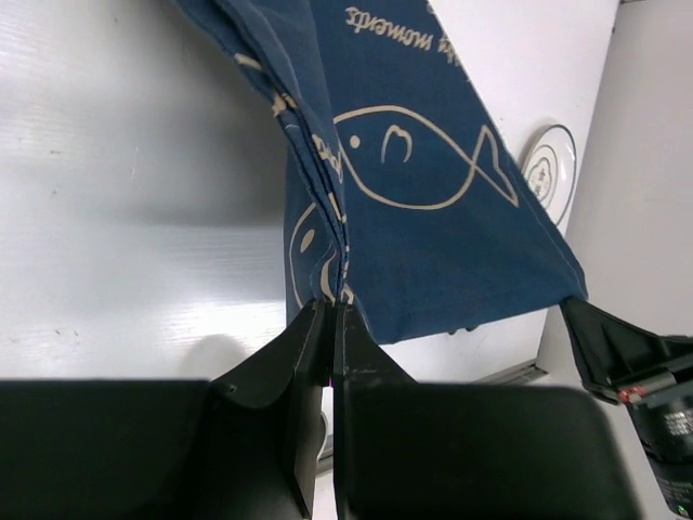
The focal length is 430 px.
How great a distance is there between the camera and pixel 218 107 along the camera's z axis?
1.085 ft

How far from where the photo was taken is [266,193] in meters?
0.38

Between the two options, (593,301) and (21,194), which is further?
(593,301)

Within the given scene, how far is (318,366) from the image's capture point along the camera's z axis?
0.11 meters

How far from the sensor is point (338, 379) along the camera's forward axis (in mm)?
81

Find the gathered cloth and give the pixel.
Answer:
(433,196)

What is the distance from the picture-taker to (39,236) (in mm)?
277

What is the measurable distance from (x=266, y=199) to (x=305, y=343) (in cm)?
29.1

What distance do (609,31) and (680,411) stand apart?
2.193 ft

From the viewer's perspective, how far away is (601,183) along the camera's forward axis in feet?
2.69

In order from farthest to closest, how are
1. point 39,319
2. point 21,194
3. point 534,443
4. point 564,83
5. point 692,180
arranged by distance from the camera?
point 692,180
point 564,83
point 39,319
point 21,194
point 534,443

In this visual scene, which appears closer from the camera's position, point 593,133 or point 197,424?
point 197,424

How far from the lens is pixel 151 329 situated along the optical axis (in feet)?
1.11

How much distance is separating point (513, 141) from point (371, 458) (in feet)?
2.16

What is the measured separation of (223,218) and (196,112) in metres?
0.09

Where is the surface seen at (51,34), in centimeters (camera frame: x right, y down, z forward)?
(-18.0, -14.0, 25.7)

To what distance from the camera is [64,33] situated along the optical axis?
0.854 ft

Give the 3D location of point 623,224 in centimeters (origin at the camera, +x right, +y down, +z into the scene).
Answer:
(52.2, -7.4, 79.4)
